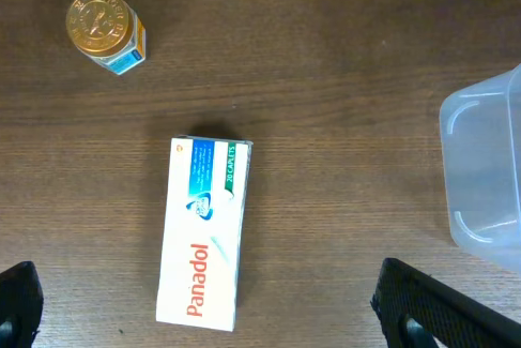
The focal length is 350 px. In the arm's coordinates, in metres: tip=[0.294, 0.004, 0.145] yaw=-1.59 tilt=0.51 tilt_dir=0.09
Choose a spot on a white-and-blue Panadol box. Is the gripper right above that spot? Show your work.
White-and-blue Panadol box: pixel (204, 233)
Going straight down, the gripper lands at: (221, 220)
Gap right in the picture: about -0.011 m
Gap up in the picture: about -0.008 m
Picture right, in the arm's axes = (cos(yaw), sin(yaw)) = (cos(-1.59), sin(-1.59)) = (-0.019, -1.000)
Picture up, in the arm's axes = (-sin(yaw), cos(yaw)) = (1.000, -0.019)
Move = gap right * picture right + gap up * picture up = -0.011 * (-0.019, -1.000) + (-0.008) * (1.000, -0.019) = (-0.008, 0.011) m
Goal = tip + move = (0.294, 0.004) + (-0.008, 0.011) = (0.286, 0.015) m
Length of the move = sqrt((-0.008)^2 + 0.011^2) = 0.014 m
Lined up (within 0.02 m)? 0.014 < 0.02, so yes
